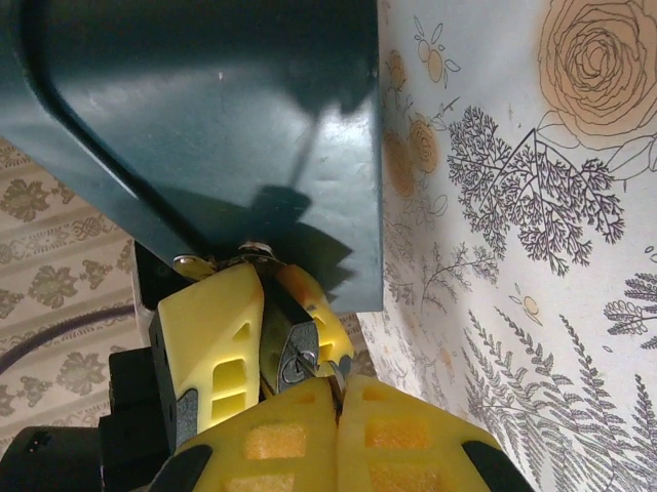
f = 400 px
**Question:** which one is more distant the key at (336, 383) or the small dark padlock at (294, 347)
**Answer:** small dark padlock

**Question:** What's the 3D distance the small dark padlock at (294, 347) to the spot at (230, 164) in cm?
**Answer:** 5.2

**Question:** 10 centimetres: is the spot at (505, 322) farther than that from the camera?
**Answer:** Yes.

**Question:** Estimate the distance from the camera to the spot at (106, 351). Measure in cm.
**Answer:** 62.1

